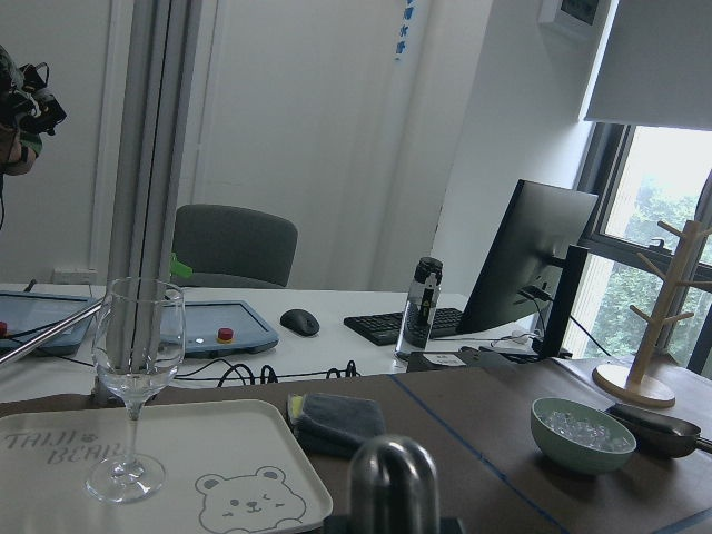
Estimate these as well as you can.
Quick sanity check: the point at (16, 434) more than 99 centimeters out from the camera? nope
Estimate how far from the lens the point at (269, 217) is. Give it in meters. Looks like 1.948 meters.
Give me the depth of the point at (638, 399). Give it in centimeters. I'd say 95.9 centimeters.
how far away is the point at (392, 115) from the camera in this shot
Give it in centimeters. Approximately 261.8 centimeters.
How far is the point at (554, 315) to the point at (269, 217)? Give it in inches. 45.2 inches
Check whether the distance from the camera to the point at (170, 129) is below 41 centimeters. nope
